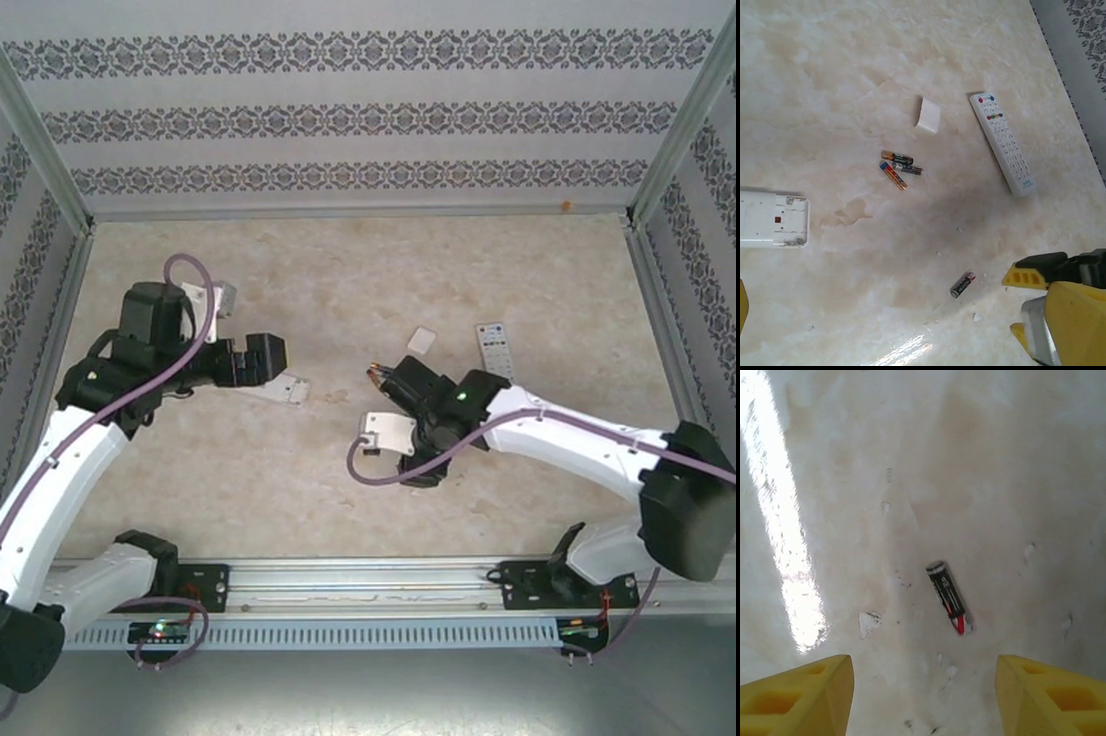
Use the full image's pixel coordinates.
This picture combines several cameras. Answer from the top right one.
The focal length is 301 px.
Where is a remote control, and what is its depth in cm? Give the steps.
Pixel: (1003, 143)
Opposite edges: (979, 92), (1027, 195)
Apparent size = √((1027 − 979)² + (195 − 92)²) = 114 px
Real size ≈ 18.5 cm
Depth = focal length × real size ÷ apparent size = 301 × 18.5 ÷ 114 = 48.8 cm
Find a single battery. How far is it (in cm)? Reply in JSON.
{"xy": [961, 283], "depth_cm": 39.0}
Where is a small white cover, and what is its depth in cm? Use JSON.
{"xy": [928, 116], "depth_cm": 43.5}
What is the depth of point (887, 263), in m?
0.353
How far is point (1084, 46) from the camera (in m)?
0.700
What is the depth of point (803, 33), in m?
0.382
